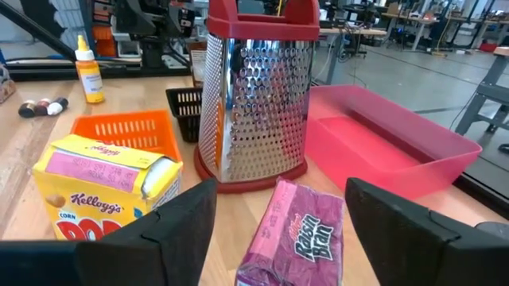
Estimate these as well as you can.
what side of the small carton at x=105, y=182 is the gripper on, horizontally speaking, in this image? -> right
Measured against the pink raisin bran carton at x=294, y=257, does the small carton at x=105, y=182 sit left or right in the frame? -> left
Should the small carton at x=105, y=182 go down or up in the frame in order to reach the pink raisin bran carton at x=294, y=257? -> down
